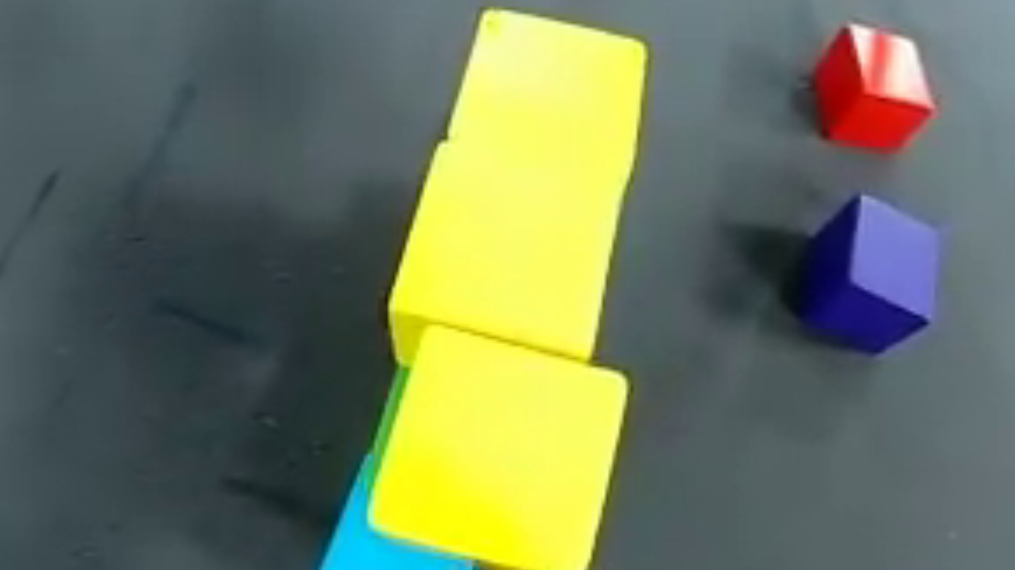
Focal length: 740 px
Edge to edge, how wide is the yellow cube at x=502, y=435? (in centimetres) Answer in a sentence. -> My estimate is 3.1 cm.
Say which is more distant from the camera: the yellow cube at x=502, y=435 or the purple cube at x=869, y=267. Answer in a sentence. -> It would be the purple cube.
what is distance of the red cube at x=869, y=85 to the camera
(in centimetres) Answer in a sentence. -> That's 20.7 cm.
